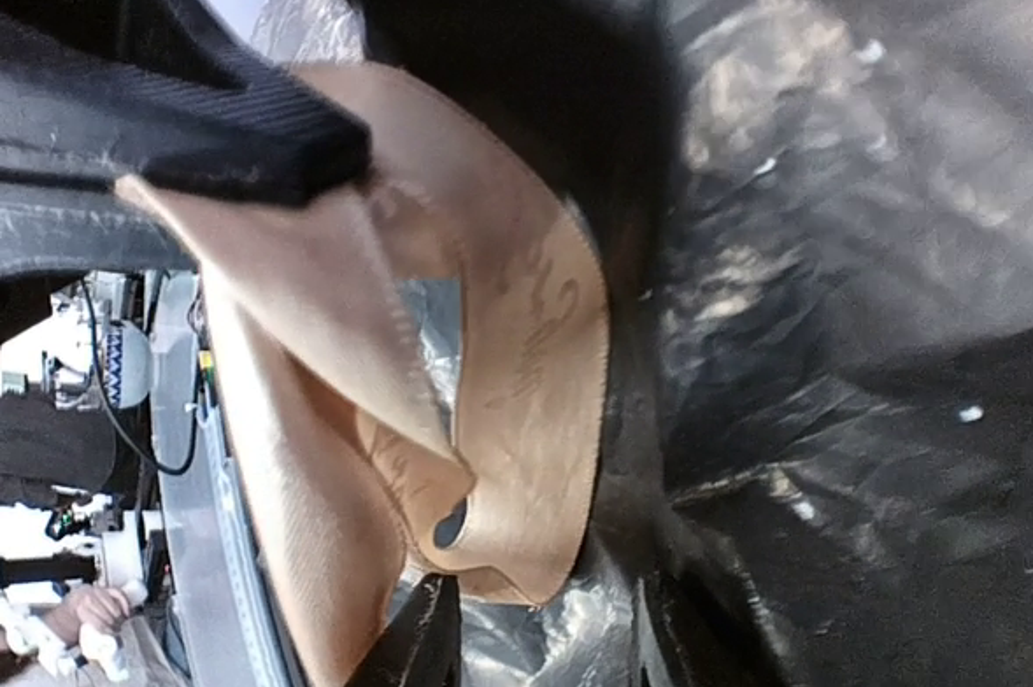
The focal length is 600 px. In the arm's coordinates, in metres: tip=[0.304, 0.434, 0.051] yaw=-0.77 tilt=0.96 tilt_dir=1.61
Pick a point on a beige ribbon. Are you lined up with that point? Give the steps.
Beige ribbon: at (348, 461)
Where the gripper would land if it went straight down: (547, 600)
Offset right in the image ≈ 0.010 m (as if seen from straight overhead; perspective puts the point's pixel left of the landing spot)
Offset up in the image ≈ 0.028 m
Image right, in the arm's axes = (cos(yaw), sin(yaw)) = (cos(-0.77), sin(-0.77)) = (0.718, -0.696)
Image up, in the arm's axes = (-sin(yaw), cos(yaw)) = (0.696, 0.718)
Move = offset right × image right + offset up × image up = 0.010 × (0.718, -0.696) + 0.028 × (0.696, 0.718) = (0.027, 0.013) m
New position = tip + move = (0.304, 0.434) + (0.027, 0.013) = (0.331, 0.447) m
Distance to move = √(0.027² + 0.013²) = 0.030 m
Lined up (within 0.02 m)? 0.030 ≥ 0.02, so no
